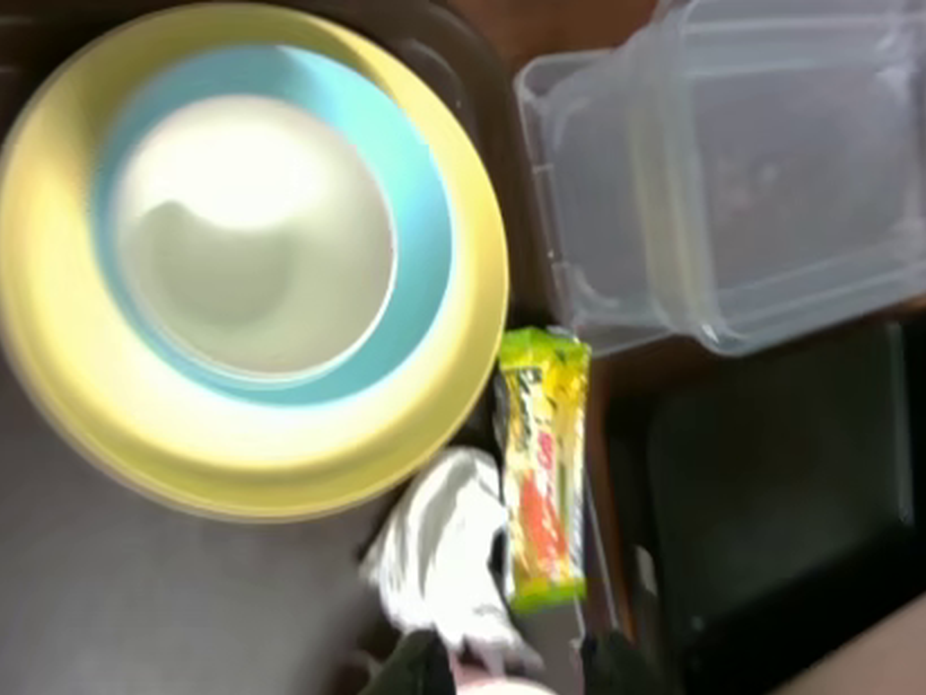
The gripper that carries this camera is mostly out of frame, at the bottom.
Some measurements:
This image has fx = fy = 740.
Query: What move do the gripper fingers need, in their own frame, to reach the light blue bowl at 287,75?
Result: 0.080 m to the left, 0.064 m up and 0.223 m forward
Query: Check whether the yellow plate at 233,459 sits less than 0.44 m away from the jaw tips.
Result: Yes
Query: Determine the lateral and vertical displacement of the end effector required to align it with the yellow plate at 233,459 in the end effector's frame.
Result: 0.105 m to the left and 0.070 m down
